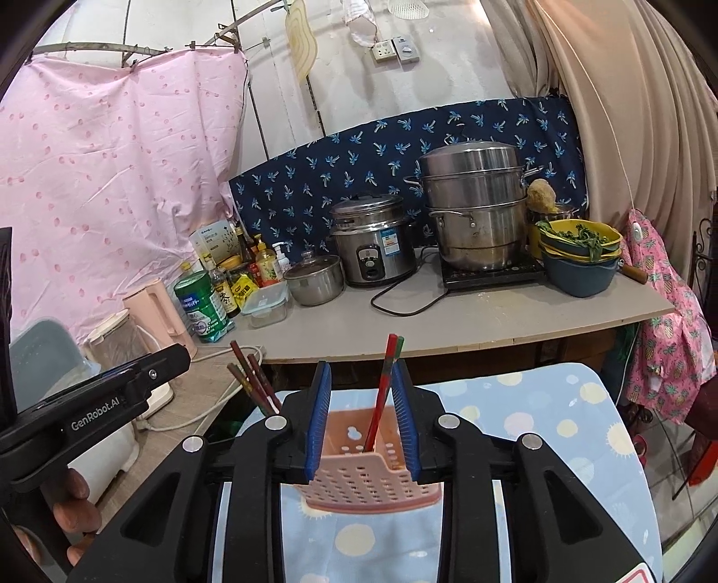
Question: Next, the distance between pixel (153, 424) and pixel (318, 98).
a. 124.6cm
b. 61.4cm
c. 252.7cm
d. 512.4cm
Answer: a

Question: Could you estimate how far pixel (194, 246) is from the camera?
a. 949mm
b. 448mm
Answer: a

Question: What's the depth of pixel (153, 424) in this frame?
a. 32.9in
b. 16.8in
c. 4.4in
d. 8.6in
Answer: b

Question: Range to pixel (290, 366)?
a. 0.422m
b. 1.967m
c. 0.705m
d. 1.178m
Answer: c

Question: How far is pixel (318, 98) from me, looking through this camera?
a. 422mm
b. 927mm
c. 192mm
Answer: b

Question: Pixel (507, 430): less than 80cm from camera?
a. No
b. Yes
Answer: b

